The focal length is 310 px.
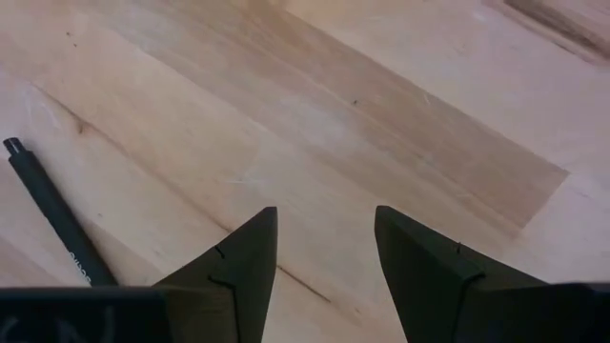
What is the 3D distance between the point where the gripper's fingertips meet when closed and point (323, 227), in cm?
2.3

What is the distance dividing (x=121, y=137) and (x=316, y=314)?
12.3cm

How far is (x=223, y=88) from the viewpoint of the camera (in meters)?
0.13

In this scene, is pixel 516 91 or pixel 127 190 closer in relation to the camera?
pixel 516 91

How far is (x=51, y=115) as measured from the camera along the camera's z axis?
0.15m

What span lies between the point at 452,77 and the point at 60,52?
175mm

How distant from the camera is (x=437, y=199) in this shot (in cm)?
12.0

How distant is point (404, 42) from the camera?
0.11 meters

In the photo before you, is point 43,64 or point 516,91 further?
point 43,64

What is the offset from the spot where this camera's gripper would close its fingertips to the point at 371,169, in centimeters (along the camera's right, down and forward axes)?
(1.6, -2.0, 1.5)

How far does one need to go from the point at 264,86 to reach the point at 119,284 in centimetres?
12.8

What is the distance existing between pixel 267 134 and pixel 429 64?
6.8 centimetres

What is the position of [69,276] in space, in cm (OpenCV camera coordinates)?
(-12.8, 5.7, 16.8)

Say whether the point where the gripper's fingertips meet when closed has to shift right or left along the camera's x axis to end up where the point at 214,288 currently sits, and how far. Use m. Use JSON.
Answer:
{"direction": "left", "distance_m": 0.027}

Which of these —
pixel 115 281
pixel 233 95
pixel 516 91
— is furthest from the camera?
pixel 115 281

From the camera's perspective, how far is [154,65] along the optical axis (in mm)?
137

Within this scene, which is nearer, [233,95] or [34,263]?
[233,95]

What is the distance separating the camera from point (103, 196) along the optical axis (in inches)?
6.07

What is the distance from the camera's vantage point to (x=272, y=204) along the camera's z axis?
0.444ft

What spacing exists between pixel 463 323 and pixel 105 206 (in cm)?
16.2

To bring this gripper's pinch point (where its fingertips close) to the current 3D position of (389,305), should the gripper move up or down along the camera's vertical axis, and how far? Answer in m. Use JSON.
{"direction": "down", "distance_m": 0.038}

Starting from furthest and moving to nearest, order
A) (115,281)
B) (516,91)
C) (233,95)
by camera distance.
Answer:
1. (115,281)
2. (233,95)
3. (516,91)

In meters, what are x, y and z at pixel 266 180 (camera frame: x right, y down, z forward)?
(-0.016, 0.004, 0.134)

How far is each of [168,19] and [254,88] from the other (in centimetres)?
4.8

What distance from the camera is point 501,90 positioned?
0.11m

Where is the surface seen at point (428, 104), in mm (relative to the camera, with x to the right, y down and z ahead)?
(46, -25, 116)

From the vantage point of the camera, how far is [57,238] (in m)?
0.17
